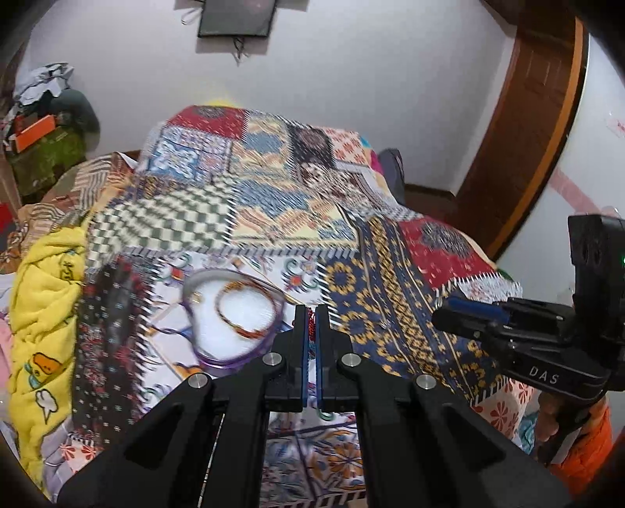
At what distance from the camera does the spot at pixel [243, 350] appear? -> About 180 mm.
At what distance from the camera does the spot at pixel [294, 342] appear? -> About 90 mm.
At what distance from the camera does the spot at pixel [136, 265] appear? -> About 231 mm.
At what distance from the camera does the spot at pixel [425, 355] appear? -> About 240 mm.
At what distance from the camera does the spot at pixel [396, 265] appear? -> About 338 mm.
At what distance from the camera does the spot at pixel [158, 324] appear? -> About 192 mm.
